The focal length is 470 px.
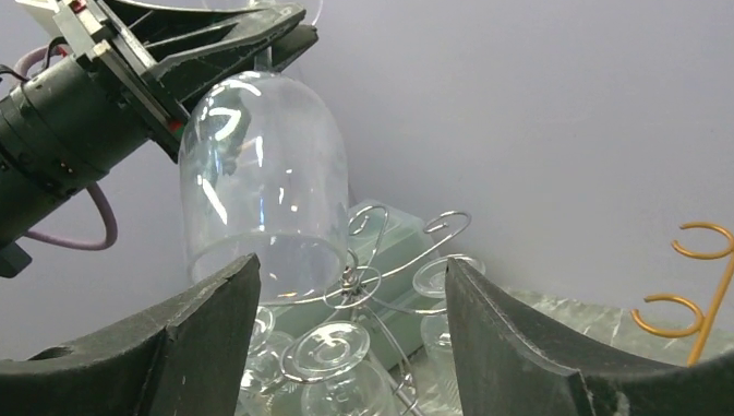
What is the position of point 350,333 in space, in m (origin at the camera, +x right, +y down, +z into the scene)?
(-0.012, 0.092, 0.346)

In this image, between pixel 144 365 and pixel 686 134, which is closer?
pixel 144 365

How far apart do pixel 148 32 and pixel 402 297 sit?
1.887 feet

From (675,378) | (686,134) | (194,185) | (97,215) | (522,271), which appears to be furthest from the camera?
(522,271)

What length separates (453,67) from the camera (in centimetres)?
72.2

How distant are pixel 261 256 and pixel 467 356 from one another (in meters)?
0.08

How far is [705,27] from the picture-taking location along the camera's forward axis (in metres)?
0.48

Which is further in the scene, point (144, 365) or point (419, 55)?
point (419, 55)

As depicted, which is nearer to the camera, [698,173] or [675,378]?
[675,378]

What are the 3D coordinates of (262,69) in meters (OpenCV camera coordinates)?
(-0.053, -0.071, 0.241)

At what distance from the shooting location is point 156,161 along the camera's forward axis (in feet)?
2.62

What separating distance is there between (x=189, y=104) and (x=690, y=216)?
24.09 inches

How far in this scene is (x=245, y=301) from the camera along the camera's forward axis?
13.1 cm

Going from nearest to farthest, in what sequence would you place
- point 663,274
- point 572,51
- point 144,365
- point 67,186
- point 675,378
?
1. point 675,378
2. point 144,365
3. point 67,186
4. point 572,51
5. point 663,274

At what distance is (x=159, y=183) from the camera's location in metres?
0.80

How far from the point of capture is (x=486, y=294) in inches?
4.30

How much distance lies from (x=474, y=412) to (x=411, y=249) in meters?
0.65

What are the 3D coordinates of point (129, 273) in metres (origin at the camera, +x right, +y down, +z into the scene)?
(-0.394, 0.108, 0.780)

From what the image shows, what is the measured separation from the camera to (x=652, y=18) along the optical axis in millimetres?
509

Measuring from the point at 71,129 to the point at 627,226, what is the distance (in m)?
0.66

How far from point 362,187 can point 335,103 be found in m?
0.19

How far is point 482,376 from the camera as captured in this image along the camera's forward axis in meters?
0.10

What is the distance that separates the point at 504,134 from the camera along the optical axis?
71.8cm
